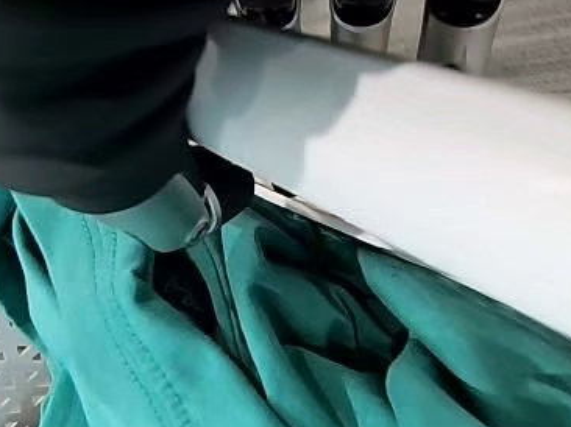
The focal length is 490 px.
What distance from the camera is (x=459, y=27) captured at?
112 mm

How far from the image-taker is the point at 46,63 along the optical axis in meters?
0.06

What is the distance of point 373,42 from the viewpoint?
0.14 meters

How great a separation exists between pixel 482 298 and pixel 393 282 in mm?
21

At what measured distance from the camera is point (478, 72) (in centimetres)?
13.0

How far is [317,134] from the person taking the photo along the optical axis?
82 millimetres

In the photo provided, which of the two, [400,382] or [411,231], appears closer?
[411,231]

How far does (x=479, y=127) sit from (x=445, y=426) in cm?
6.8

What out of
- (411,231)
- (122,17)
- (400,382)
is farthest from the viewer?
(400,382)

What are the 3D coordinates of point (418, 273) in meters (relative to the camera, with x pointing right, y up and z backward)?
(0.032, -0.015, -0.118)

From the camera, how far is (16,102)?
0.06 metres

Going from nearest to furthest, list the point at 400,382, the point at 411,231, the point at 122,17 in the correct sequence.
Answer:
the point at 122,17 < the point at 411,231 < the point at 400,382

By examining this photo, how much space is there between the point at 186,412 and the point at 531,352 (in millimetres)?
80

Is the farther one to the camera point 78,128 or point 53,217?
point 53,217

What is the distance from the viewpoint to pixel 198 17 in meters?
0.06

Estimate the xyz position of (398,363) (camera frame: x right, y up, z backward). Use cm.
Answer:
(2.7, -3.6, -11.4)

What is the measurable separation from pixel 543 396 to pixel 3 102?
0.11m

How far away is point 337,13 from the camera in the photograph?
0.13 meters

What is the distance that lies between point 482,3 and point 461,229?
0.06m

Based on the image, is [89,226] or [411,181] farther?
[89,226]

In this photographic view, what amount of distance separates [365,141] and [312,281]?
5.9 centimetres

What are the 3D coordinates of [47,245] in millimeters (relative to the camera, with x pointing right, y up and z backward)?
(-64, -9, -136)

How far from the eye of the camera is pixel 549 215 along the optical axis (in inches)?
2.55
